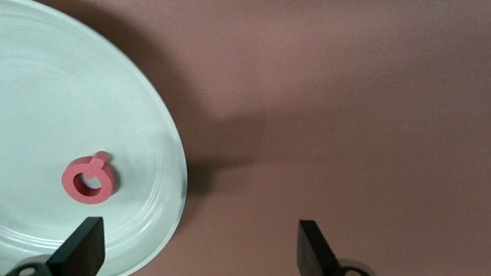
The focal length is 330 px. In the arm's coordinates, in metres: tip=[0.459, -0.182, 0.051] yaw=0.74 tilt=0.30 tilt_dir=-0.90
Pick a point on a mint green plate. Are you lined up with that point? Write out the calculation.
Mint green plate: pixel (45, 94)
Going straight down, the gripper lands at: (208, 171)
Offset right in the picture ≈ -0.096 m
Offset up in the picture ≈ 0.057 m
Picture right, in the arm's axes = (cos(yaw), sin(yaw)) = (cos(0.74), sin(0.74)) = (0.738, 0.674)
Picture up, in the arm's axes = (-sin(yaw), cos(yaw)) = (-0.674, 0.738)
Move = offset right · picture right + offset up · picture up = -0.096 · (0.738, 0.674) + 0.057 · (-0.674, 0.738) = (-0.109, -0.023) m
Goal = tip + move = (0.459, -0.182) + (-0.109, -0.023) = (0.350, -0.205) m
Length of the move = √((-0.109)² + (-0.023)²) = 0.111 m
Lined up (within 0.02 m)? 0.111 ≥ 0.02, so no
